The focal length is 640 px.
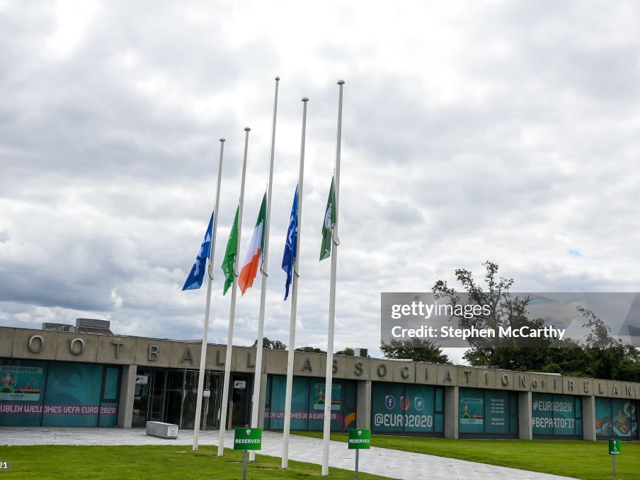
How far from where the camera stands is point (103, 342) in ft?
94.0

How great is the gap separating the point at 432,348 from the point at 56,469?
65.2 meters

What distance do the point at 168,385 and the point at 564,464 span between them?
17.9 m

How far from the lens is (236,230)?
2127cm

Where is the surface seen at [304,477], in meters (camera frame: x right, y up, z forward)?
(-0.41, -6.17, 16.68)

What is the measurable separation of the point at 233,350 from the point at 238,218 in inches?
453

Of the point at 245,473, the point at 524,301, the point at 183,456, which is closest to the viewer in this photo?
the point at 245,473

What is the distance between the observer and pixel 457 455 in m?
26.3

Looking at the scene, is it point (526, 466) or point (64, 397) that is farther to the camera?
point (64, 397)

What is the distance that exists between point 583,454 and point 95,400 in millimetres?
23020

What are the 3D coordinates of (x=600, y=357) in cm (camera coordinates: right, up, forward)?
(3011, -1258, 6947)

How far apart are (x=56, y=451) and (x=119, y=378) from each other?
34.5 feet

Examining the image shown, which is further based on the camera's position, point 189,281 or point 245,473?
point 189,281

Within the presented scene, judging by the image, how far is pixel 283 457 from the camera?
1830 centimetres

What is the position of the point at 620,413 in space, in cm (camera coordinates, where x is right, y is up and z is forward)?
(2477, -1427, 5339)

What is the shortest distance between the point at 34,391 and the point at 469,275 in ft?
167

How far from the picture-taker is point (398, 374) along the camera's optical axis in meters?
37.9

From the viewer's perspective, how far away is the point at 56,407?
28198 mm

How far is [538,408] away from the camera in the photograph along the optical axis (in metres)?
46.4

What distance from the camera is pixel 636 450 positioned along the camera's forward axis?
127 ft

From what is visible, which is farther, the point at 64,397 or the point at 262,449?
the point at 64,397

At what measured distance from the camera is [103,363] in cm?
2910

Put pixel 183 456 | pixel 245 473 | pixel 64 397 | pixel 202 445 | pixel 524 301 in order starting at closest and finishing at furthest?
pixel 245 473 → pixel 183 456 → pixel 202 445 → pixel 64 397 → pixel 524 301
